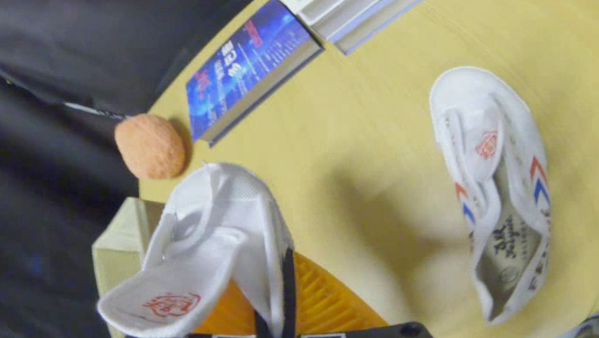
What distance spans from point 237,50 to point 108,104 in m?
0.560

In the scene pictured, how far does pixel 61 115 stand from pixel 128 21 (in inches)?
14.95

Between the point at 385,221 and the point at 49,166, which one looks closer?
the point at 385,221

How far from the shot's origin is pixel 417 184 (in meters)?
0.265

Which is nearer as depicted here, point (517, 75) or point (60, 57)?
point (517, 75)

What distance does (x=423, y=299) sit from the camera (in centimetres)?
22.7

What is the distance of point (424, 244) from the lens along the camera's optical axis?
0.803 feet

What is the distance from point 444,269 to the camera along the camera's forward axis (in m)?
0.226

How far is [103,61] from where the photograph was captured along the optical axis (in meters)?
0.594

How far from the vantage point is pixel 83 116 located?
682mm

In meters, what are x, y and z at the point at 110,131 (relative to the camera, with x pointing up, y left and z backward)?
(0.128, 0.593, -0.752)

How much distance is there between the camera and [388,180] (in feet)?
0.931

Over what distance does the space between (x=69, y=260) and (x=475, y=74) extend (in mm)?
872

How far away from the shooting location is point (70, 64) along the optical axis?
548 mm

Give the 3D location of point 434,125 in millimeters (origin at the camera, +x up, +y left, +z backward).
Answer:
(45, -128, -245)

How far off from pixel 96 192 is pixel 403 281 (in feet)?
2.653

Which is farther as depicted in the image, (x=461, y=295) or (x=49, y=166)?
(x=49, y=166)

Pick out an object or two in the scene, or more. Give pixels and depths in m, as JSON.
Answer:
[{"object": "brown ball", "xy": [149, 145], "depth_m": 0.462}, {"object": "table", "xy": [376, 121], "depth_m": 0.307}]
